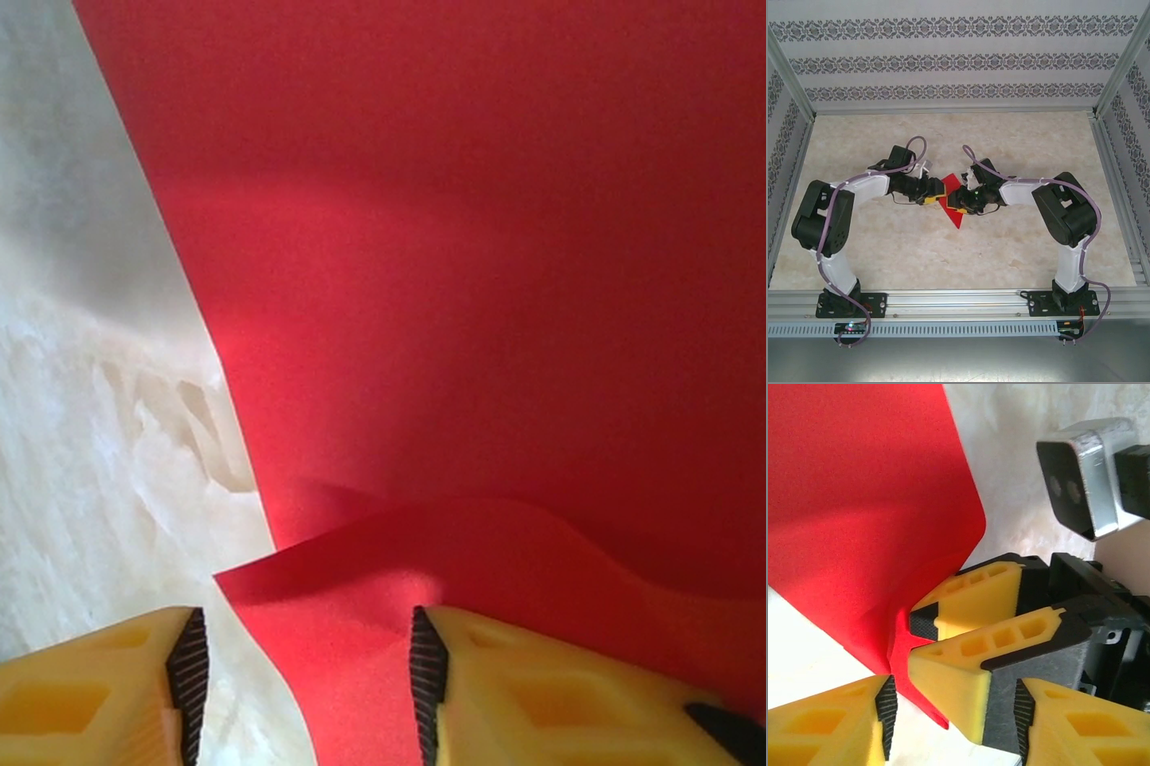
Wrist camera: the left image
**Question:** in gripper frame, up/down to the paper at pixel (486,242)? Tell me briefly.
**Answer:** Offset is 5.6 cm up.

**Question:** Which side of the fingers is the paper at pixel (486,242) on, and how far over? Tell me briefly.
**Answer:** Around 2.0 cm right.

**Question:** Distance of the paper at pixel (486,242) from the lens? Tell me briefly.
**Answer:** It's 7.3 cm away.

